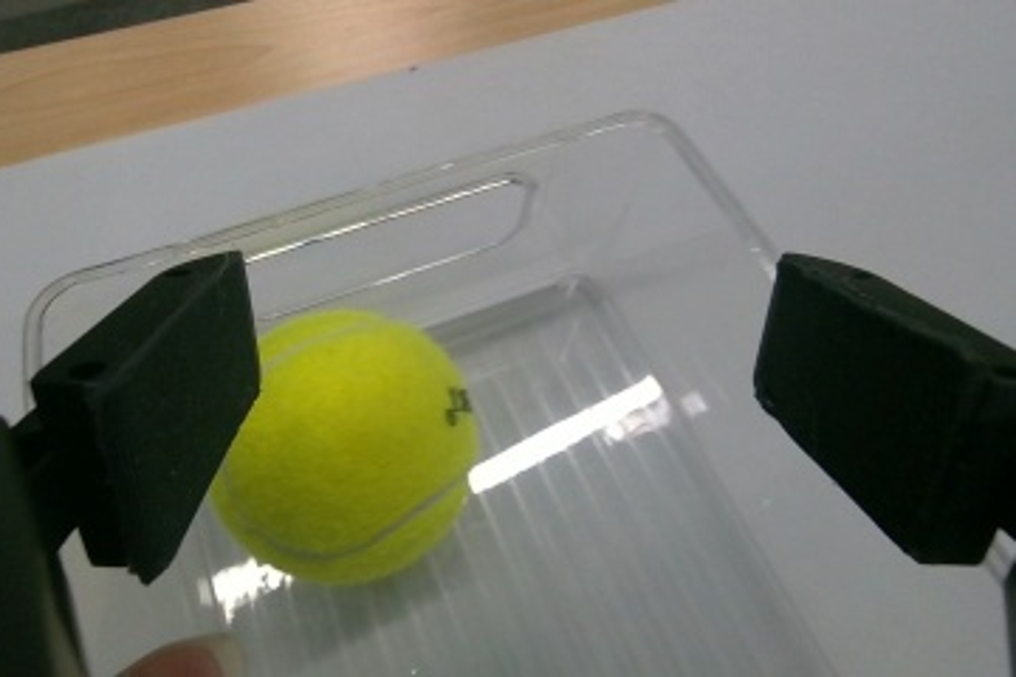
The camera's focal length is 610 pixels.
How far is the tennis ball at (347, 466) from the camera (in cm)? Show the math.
True span ≈ 6.1 cm
Edge pixels: (308, 580), (398, 322)
Span in the image = √((398 - 308)² + (580 - 322)²) = 273 px
Depth = focal length · true span / span in the image = 610 · 6.1 / 273 = 13.6 cm
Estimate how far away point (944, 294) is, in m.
0.229
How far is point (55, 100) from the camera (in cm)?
28.8
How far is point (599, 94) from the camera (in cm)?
26.9
